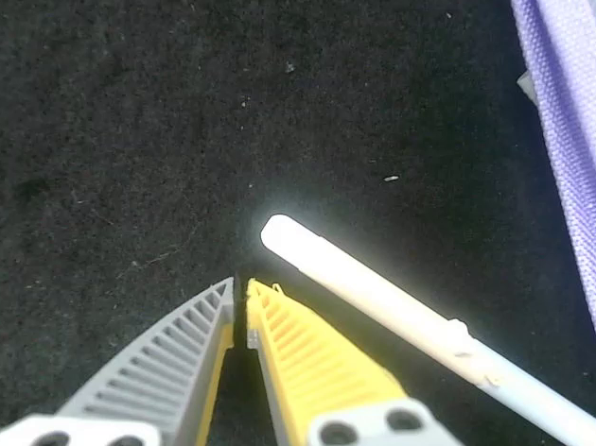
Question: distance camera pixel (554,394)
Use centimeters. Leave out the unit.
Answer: 13.7

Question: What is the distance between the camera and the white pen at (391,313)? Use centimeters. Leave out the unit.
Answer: 13.2

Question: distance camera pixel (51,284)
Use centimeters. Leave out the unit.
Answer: 13.2

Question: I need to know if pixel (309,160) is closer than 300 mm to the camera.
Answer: Yes

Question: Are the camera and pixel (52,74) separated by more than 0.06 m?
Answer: Yes

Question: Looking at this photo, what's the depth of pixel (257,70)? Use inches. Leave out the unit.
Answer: 5.6

